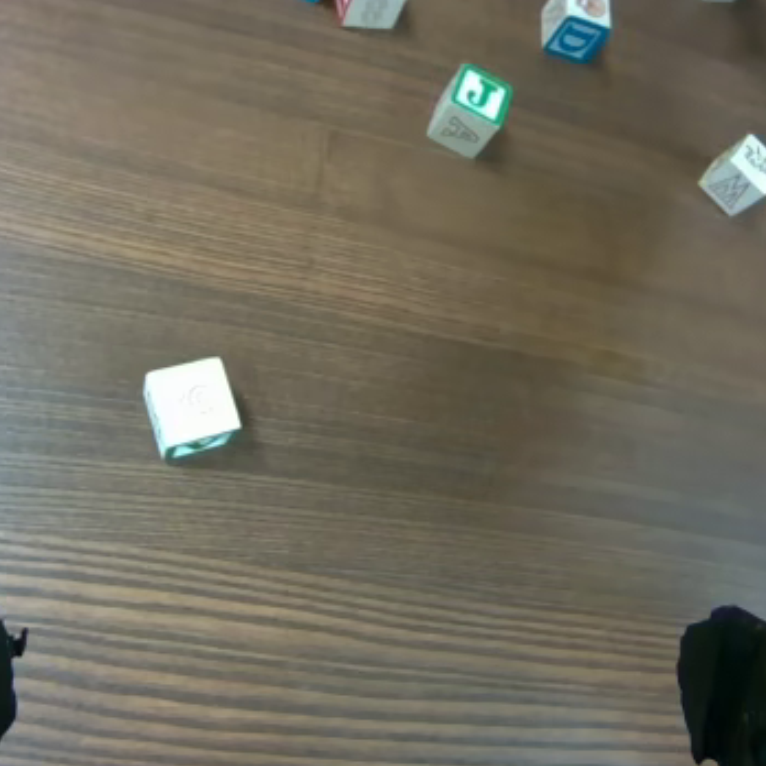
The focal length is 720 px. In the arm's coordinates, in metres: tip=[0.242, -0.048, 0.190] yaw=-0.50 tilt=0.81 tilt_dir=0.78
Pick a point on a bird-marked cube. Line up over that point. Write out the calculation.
Bird-marked cube: at (742, 177)
Spot straight below the gripper: (202, 628)
Error right in the image ≈ 0.289 m
Error up in the image ≈ 0.255 m
Image right, in the arm's axes = (cos(yaw), sin(yaw)) = (cos(-0.50), sin(-0.50)) = (0.878, -0.479)
Image up, in the arm's axes = (-sin(yaw), cos(yaw)) = (0.479, 0.878)
Move = error right × image right + error up × image up = 0.289 × (0.878, -0.479) + 0.255 × (0.479, 0.878) = (0.376, 0.085) m
Goal = tip + move = (0.242, -0.048) + (0.376, 0.085) = (0.618, 0.037) m
Distance to move = √(0.376² + 0.085²) = 0.385 m
Already lined up (within 0.02 m)? 0.385 ≥ 0.02, so no
